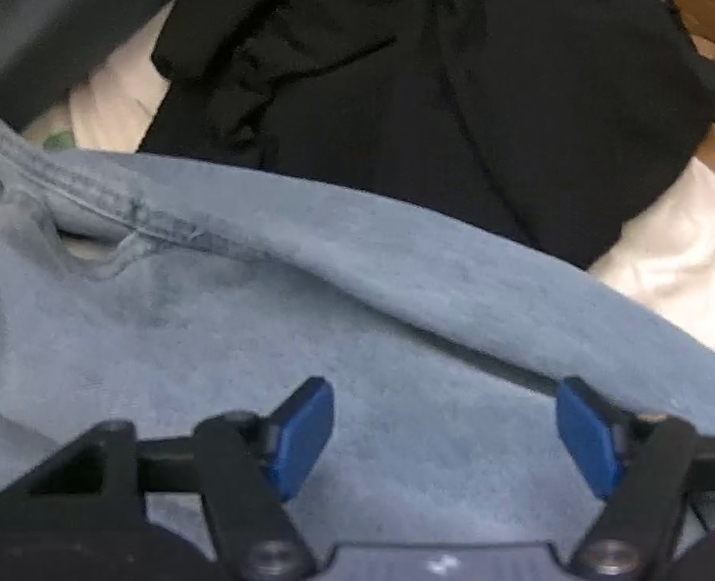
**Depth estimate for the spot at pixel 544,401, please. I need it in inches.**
7.3 inches.

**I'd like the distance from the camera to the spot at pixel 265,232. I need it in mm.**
214 millimeters.

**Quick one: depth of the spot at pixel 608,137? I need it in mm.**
233 millimeters.

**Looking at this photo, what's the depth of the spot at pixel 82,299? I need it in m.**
0.200 meters.

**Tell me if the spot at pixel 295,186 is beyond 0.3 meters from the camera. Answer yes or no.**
No.

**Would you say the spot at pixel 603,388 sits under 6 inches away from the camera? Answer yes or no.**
No.

